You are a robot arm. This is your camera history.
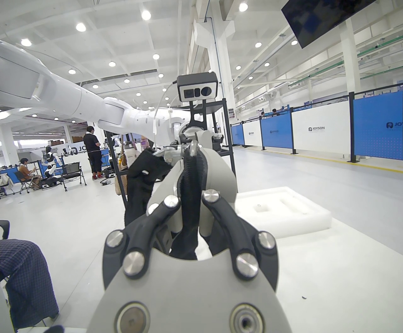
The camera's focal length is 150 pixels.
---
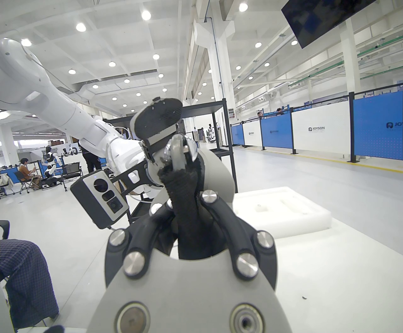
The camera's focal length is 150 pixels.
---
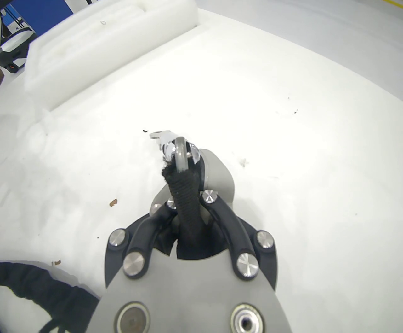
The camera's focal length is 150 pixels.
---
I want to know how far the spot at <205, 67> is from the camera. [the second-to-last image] 4.55 metres.
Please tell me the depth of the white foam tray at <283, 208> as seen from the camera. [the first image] 0.45 metres.
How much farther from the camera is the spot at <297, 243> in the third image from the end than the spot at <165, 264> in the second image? 0.29 metres.
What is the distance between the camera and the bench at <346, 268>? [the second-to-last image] 0.26 metres.
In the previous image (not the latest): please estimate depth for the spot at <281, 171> 2.69 metres.
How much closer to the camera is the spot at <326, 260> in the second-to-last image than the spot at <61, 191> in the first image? 3.31 metres.
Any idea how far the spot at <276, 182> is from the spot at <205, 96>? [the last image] 0.13 metres.
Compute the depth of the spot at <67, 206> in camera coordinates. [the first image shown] 2.61 metres.
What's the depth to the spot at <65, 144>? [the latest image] 0.20 metres.
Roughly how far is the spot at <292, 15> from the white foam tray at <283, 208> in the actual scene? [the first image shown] 3.11 metres.
